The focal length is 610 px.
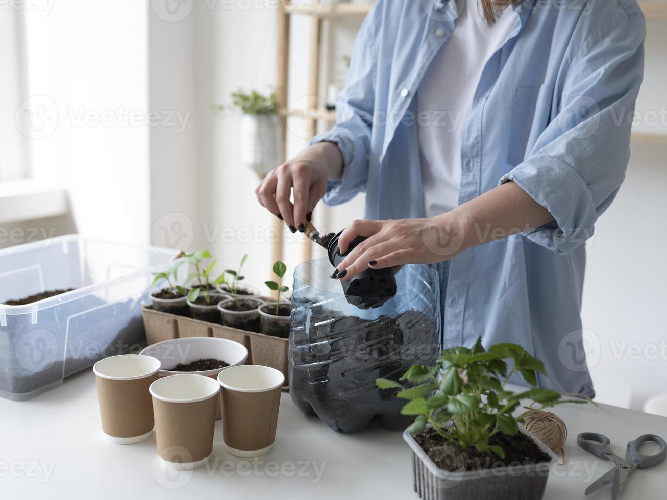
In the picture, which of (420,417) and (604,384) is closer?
(420,417)

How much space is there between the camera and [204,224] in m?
2.54

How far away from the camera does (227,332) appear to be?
0.97 metres

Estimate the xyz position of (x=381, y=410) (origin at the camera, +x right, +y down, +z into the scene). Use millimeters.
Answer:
(62, 208, 791)

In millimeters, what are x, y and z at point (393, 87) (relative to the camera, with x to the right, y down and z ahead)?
(110, -300, 1127)

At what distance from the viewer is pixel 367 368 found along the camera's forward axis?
0.77 meters

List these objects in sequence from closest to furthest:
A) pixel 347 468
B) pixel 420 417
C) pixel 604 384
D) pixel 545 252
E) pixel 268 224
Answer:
pixel 420 417
pixel 347 468
pixel 545 252
pixel 604 384
pixel 268 224

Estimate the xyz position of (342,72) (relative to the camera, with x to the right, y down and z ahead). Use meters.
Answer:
(0.03, -0.64, 2.19)

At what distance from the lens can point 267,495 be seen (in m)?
0.68

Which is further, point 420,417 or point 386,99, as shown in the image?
point 386,99

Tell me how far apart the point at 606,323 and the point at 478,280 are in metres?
1.10

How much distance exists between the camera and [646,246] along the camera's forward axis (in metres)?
1.86

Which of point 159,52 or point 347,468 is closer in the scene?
point 347,468

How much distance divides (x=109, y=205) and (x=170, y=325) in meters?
1.30

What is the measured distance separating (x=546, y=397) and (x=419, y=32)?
73 centimetres

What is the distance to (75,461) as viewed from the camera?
2.41 ft

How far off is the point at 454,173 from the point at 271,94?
4.15ft

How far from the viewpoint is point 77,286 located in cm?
130

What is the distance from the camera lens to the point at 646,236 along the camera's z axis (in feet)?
6.09

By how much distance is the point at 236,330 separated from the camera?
959mm

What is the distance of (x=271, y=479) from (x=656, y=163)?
159cm

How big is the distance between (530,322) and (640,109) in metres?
1.06

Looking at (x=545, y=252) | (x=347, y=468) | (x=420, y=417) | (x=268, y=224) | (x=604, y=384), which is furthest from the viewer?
(x=268, y=224)
